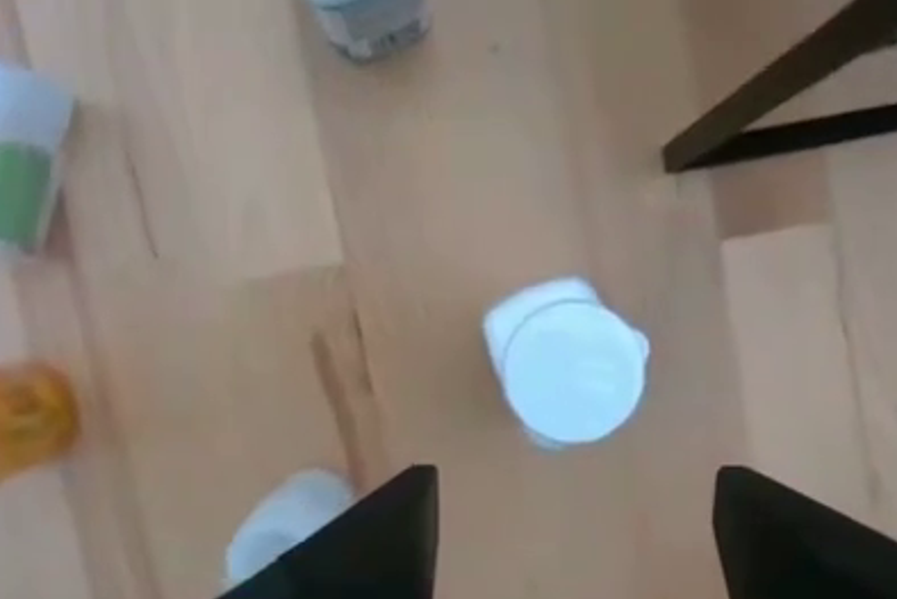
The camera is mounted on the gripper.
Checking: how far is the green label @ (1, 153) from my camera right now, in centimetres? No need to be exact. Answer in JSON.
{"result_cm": 23}
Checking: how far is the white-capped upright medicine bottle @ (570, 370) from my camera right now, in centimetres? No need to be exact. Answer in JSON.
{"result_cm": 20}
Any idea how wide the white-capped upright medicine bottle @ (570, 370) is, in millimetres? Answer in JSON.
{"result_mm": 41}
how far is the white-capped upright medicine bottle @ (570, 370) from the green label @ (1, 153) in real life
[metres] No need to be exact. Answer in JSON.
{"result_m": 0.19}
